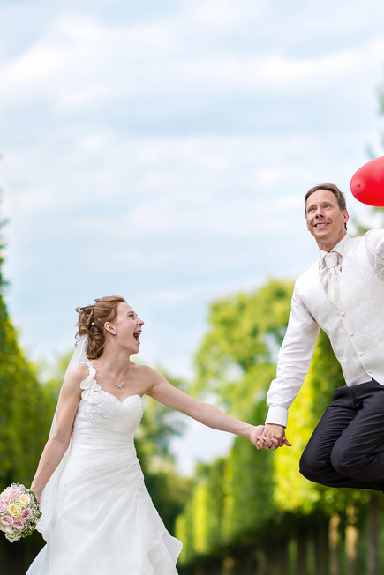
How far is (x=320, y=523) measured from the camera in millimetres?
24722

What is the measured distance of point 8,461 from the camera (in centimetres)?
1921

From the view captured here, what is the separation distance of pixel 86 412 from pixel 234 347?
153 feet

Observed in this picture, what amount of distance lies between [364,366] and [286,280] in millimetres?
46260

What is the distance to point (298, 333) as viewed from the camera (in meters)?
6.79

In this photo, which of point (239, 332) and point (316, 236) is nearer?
point (316, 236)

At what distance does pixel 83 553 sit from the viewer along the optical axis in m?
6.31

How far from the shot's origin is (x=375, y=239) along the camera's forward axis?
6374mm

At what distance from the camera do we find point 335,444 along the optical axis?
6.37m

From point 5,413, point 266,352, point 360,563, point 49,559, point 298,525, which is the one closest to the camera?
point 49,559

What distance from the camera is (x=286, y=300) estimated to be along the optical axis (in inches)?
2012

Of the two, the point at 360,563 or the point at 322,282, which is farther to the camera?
the point at 360,563

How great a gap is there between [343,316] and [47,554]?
250 centimetres

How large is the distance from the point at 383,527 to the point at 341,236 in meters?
29.9

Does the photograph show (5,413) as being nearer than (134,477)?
No

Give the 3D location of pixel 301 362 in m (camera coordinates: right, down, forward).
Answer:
(0.75, 0.52, 6.80)

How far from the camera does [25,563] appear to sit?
32.6m

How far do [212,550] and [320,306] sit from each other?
45181mm

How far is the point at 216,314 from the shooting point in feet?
177

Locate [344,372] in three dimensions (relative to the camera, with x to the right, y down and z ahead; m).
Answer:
(1.02, 0.57, 6.58)

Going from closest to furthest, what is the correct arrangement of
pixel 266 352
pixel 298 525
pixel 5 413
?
pixel 5 413 < pixel 298 525 < pixel 266 352

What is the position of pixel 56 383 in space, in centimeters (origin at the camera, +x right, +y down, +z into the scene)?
(-534, 379, 3943)

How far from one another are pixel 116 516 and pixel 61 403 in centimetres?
84
